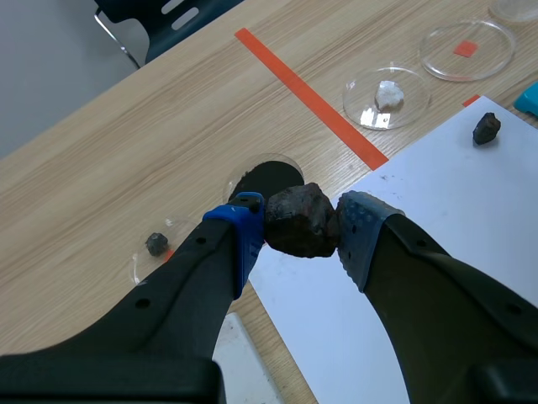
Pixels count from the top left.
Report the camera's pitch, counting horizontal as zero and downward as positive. 57°
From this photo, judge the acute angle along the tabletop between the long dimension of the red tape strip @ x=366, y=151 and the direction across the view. 60°
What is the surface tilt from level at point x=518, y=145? 0°
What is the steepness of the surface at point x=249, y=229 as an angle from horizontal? 87°
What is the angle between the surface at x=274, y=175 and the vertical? 89°
